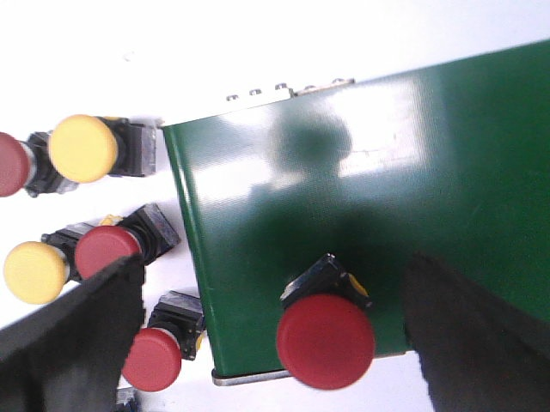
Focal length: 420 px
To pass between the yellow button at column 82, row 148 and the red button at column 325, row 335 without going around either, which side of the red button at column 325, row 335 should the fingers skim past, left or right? Left
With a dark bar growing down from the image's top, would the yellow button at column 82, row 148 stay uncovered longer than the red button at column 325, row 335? No
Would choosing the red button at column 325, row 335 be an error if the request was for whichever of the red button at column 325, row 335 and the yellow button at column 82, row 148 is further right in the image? No
